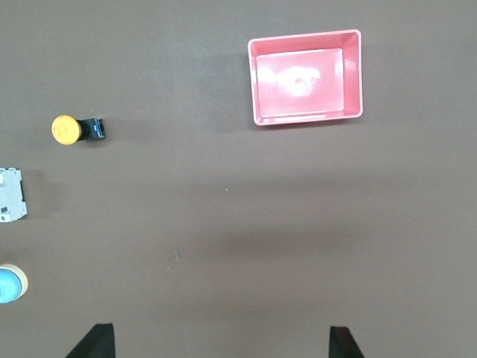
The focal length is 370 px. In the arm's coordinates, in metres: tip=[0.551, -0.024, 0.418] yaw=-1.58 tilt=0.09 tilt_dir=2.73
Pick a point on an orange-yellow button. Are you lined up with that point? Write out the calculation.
Orange-yellow button: at (65, 127)
Where the gripper would land: (249, 188)
Error right in the picture ~ -0.242 m
Error up in the picture ~ 0.096 m
Picture right, in the arm's axes = (cos(yaw), sin(yaw)) = (cos(-1.58), sin(-1.58)) = (-0.009, -1.000)
Picture up, in the arm's axes = (-sin(yaw), cos(yaw)) = (1.000, -0.009)
Move = error right * picture right + error up * picture up = -0.242 * (-0.009, -1.000) + 0.096 * (1.000, -0.009) = (0.098, 0.241) m
Target = tip + move = (0.551, -0.024) + (0.098, 0.241) = (0.649, 0.217) m
Distance to move = sqrt(0.098**2 + 0.241**2) = 0.260 m
Lined up (within 0.02 m)? 0.260 >= 0.02, so no
